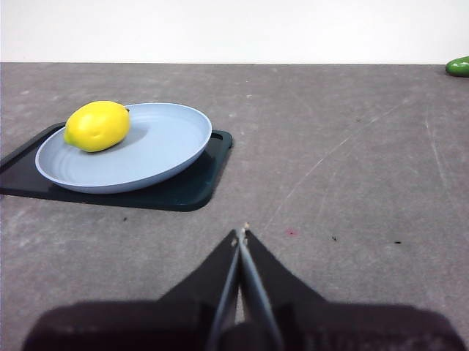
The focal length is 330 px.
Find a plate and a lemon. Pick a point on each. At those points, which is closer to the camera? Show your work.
Plate: at (168, 135), depth ~ 43.6 cm
Lemon: at (100, 123), depth ~ 38.5 cm
Compare the depths: 38.5 < 43.6
Closer to the camera: lemon
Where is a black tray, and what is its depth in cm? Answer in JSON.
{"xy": [186, 191], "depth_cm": 34.6}
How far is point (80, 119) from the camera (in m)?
0.38
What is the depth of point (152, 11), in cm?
70.7
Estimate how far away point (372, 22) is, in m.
0.67
